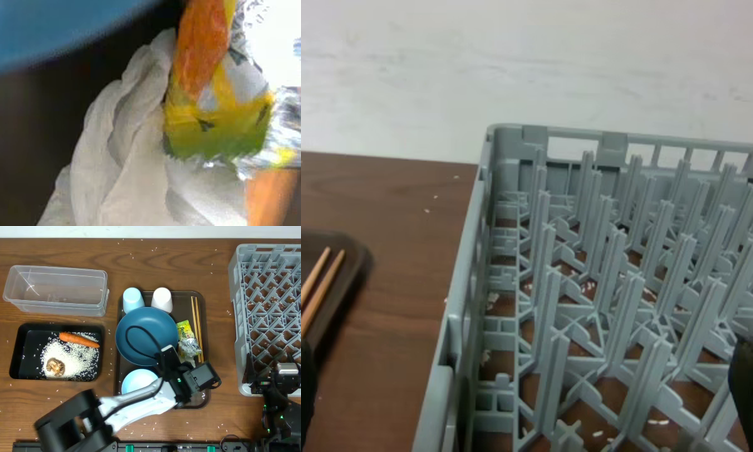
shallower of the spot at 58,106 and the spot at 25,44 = spot at 25,44
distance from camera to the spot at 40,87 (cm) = 12.8
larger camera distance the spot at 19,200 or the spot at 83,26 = spot at 19,200
